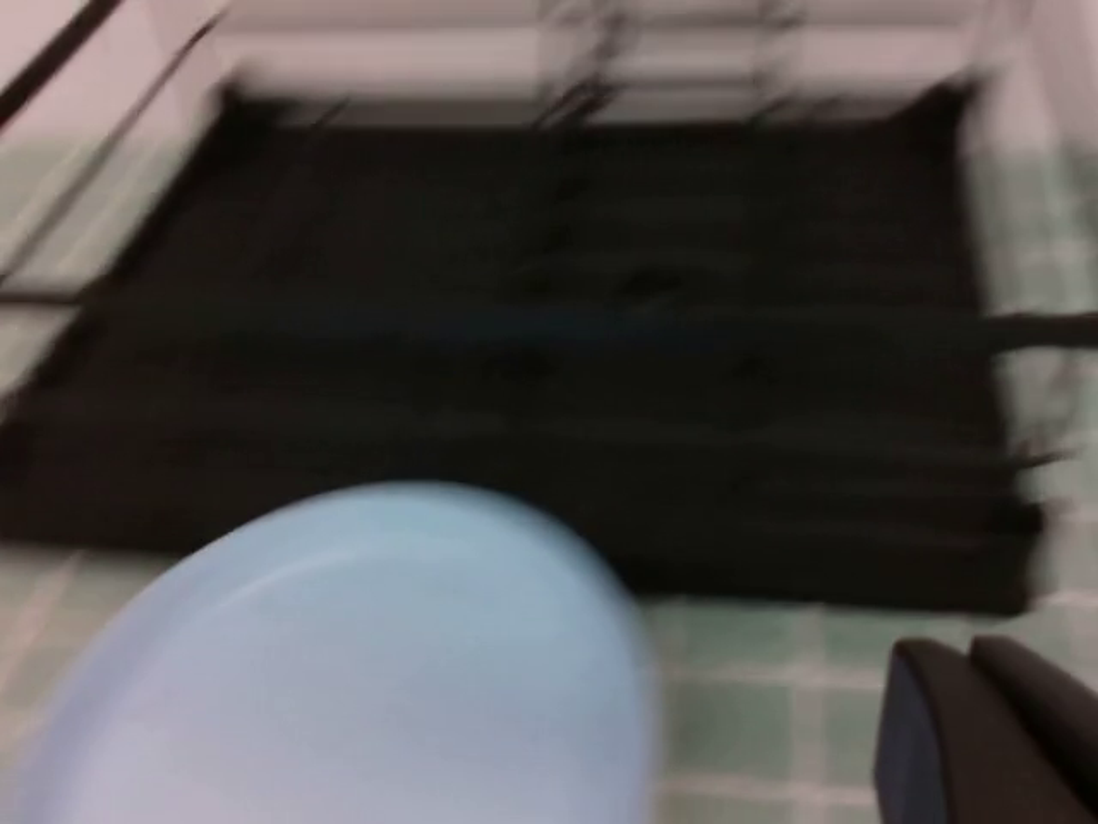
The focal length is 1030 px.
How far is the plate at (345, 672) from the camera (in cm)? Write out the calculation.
True size ≈ 18.7 cm
Edges: (84, 654), (644, 654)
Size in pixels = 644 - 84 = 560 px
Depth = focal length · true size / size in pixels = 1030 · 18.7 / 560 = 34.4 cm
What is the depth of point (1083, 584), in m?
0.373
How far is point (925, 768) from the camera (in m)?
0.096
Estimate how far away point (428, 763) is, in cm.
32.8
